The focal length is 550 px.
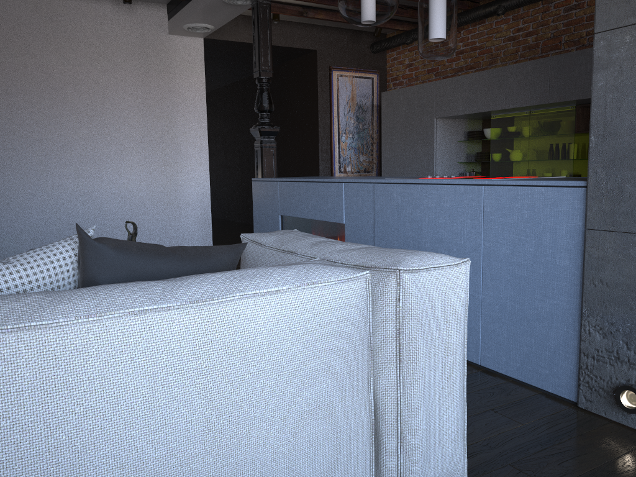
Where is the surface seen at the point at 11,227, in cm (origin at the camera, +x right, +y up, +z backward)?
(-307, 14, -551)

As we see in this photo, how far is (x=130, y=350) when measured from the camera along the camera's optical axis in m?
1.08

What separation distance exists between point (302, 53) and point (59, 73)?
9.89ft

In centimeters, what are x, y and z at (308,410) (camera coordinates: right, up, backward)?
(-2, -39, -127)

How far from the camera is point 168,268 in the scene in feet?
4.60

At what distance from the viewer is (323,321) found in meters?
1.30

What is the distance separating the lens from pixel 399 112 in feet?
20.9

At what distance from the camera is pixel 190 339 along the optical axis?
113 cm

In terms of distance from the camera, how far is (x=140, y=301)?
44.5 inches

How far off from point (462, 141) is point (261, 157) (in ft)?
8.34

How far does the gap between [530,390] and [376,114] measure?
229 inches

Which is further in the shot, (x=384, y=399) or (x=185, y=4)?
(x=185, y=4)

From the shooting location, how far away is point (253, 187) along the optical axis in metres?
4.46

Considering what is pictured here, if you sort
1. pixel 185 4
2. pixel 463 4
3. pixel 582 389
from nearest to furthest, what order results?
pixel 582 389 → pixel 185 4 → pixel 463 4

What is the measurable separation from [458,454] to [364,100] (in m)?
6.39

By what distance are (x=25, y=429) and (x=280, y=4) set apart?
5.83 metres

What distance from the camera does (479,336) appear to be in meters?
2.47

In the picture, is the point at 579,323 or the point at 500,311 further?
the point at 500,311

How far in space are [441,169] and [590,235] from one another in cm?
414

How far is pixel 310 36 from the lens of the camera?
6973 millimetres

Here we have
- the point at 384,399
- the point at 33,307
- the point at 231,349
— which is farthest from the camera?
the point at 384,399

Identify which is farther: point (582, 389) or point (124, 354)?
point (582, 389)

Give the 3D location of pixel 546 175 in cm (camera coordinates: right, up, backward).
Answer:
(213, 62, -514)
